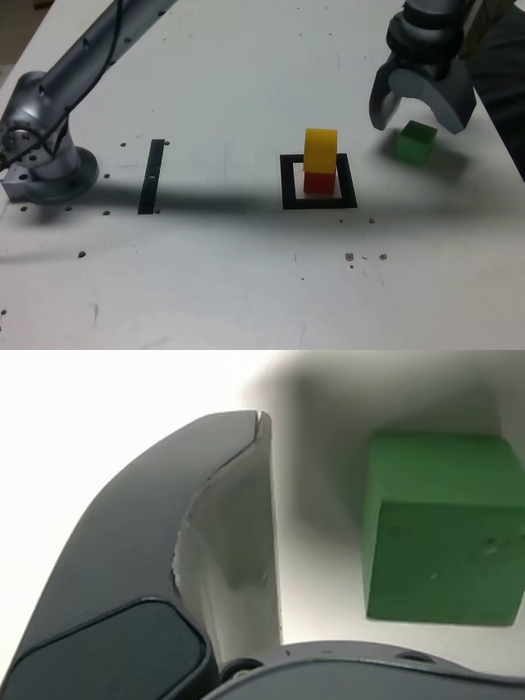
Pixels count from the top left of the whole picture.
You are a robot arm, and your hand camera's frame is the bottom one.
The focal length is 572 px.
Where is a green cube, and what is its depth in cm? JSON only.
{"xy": [446, 524], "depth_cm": 14.2}
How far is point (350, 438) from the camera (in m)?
0.18
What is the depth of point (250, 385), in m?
0.17
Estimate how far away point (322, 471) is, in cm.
18.4
